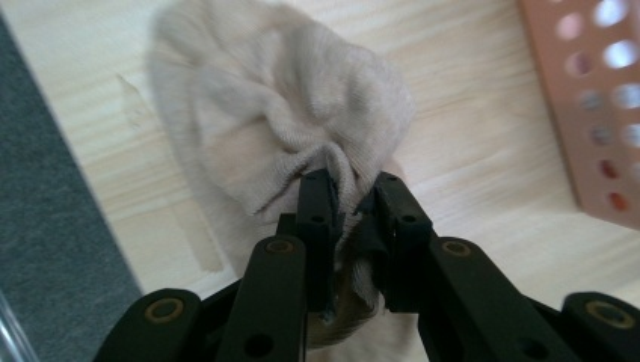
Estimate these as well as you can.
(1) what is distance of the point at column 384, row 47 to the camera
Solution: Approx. 142 millimetres
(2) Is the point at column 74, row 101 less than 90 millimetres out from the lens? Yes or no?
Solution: No
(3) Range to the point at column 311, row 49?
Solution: Approx. 102 millimetres
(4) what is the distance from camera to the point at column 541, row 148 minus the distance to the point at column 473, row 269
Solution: Approx. 90 millimetres
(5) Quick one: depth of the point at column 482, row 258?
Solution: Approx. 69 millimetres
